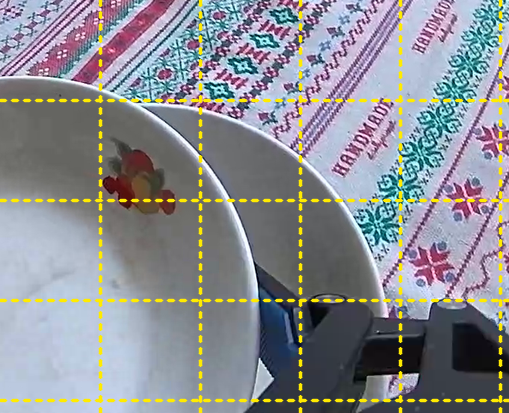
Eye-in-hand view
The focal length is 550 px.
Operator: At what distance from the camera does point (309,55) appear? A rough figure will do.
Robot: 10 inches.
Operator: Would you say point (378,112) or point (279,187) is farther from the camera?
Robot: Point (378,112).
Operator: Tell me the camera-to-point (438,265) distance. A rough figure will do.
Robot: 7 inches.
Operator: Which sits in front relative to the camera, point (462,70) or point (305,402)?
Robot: Point (305,402).
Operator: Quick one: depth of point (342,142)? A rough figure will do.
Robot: 9 inches.
